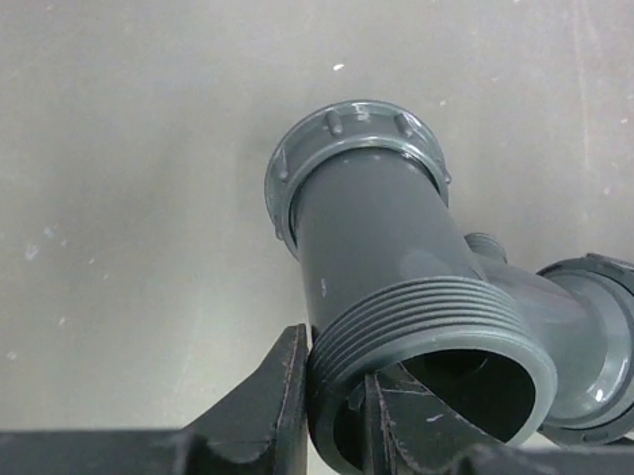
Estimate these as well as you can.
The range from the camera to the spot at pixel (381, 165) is 0.166 m.
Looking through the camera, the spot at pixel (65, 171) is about 0.229 m away.
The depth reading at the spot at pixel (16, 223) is 0.223 m.
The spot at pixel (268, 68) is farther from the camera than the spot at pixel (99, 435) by 0.226 m.
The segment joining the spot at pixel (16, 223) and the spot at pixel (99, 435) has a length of 0.219 m.
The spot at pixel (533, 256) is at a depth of 0.317 m.
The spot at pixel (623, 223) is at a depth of 0.343 m.
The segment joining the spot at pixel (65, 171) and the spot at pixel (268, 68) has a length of 0.104 m.
